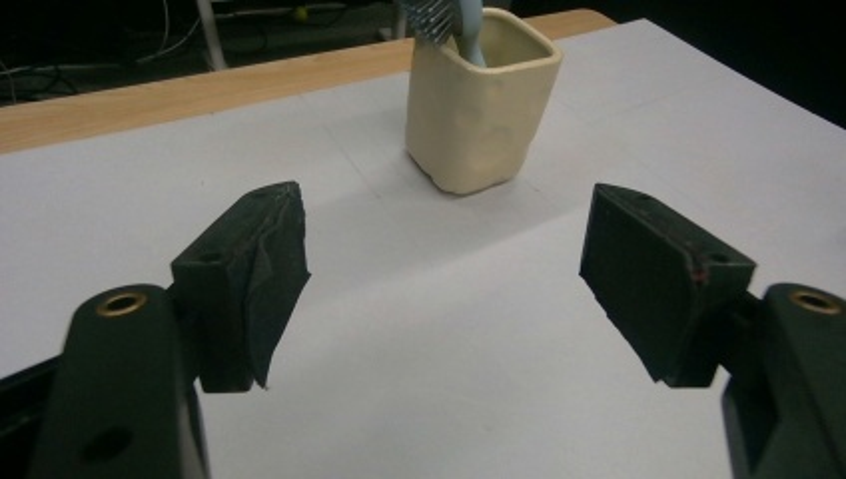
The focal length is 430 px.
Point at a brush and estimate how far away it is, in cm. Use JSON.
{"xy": [445, 24], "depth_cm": 25.8}
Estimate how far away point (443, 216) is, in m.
0.326
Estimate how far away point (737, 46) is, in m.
0.687
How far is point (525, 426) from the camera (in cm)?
23.3
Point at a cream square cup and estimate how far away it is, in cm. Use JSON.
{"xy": [477, 104], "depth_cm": 27.1}
